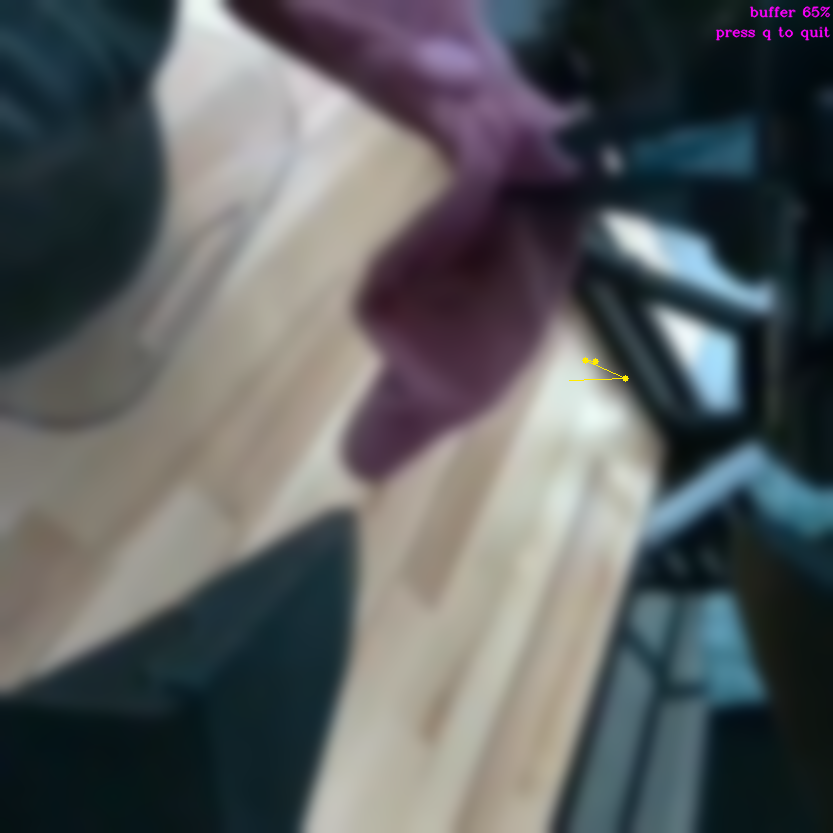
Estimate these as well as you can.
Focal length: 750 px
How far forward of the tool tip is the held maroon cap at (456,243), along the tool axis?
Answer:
12 cm
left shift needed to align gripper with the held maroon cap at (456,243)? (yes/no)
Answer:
yes
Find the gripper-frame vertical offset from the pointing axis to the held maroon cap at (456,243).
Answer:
up 3 cm
